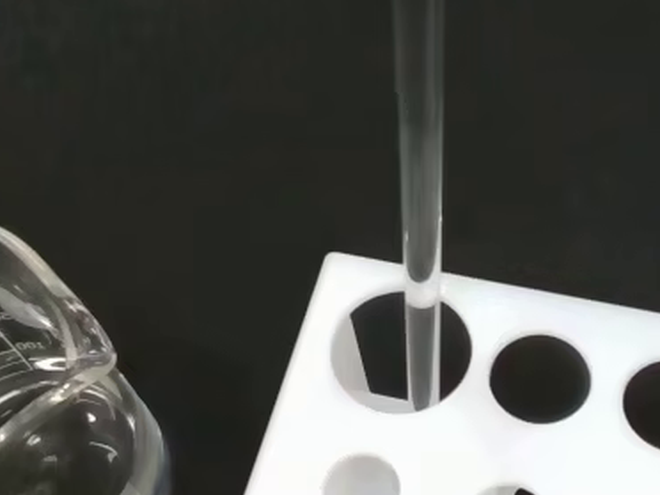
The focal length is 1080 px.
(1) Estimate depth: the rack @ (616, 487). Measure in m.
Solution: 0.211
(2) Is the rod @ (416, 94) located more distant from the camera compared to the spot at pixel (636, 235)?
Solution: no
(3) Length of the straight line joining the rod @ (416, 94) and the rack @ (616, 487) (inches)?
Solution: 3.4
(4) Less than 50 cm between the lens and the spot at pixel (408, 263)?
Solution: yes
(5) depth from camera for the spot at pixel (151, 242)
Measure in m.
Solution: 0.365
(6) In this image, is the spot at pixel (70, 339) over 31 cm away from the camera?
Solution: no
